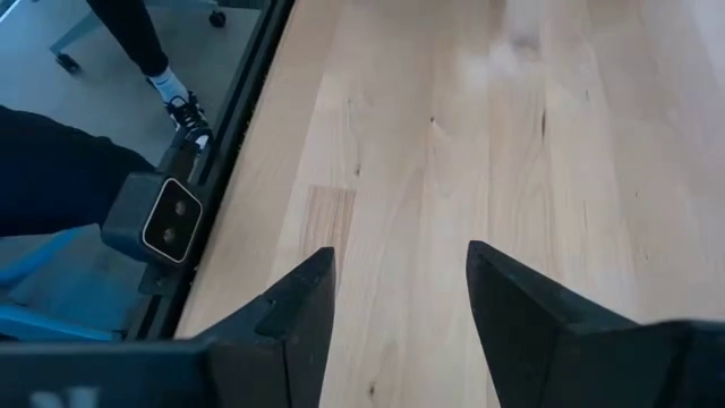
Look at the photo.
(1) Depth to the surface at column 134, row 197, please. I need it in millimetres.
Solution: About 203 millimetres
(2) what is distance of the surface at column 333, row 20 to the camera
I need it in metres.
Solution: About 0.351 metres
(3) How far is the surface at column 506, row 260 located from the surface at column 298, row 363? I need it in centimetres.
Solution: About 5.7 centimetres
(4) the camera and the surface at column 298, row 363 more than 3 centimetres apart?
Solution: Yes
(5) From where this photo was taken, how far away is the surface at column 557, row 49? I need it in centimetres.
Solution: About 32.5 centimetres
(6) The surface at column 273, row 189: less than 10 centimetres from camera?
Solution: No
